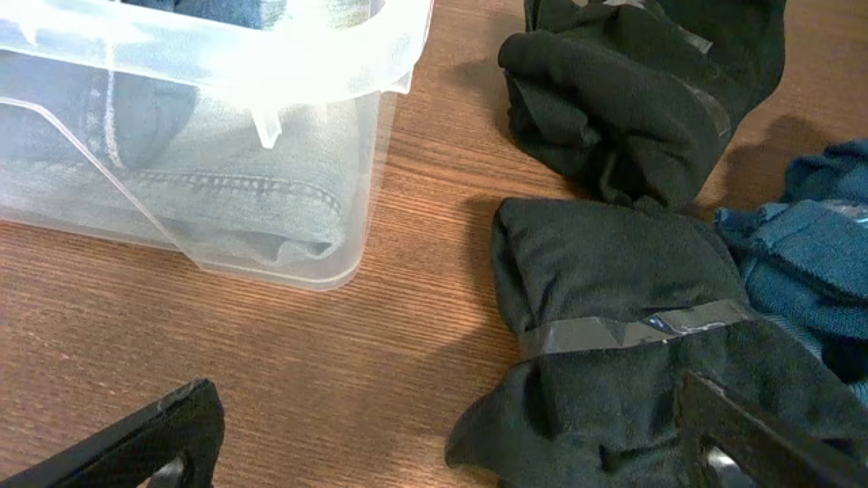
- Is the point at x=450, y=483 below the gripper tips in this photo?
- Yes.
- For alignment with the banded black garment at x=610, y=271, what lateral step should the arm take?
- Right 7.7 centimetres.
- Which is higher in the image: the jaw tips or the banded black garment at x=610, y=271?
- The banded black garment at x=610, y=271.
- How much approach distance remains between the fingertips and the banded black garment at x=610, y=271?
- About 9.6 centimetres.
